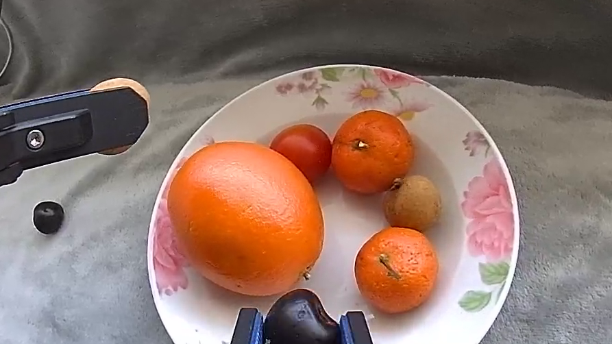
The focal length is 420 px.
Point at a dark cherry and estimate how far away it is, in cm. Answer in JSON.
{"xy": [299, 329], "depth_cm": 11.2}
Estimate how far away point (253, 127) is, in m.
0.237
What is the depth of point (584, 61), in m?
0.209
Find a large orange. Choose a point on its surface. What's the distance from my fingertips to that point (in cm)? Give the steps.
Where the fingertips would meet: at (298, 332), depth: about 12.9 cm
Large orange: at (245, 214), depth: about 16.9 cm
Ahead = object depth - fingertip depth = 16.9 - 12.9 = 4.0 cm
Right of the fingertips: about -2.1 cm
Down from the fingertips: about -3.7 cm
Distance = sqrt(ahead^2 + right^2 + down^2) = sqrt(4.0^2 + (-2.1)^2 + (-3.7)^2) = 5.8 cm
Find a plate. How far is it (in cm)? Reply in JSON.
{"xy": [473, 236], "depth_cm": 18.0}
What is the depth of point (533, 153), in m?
0.206
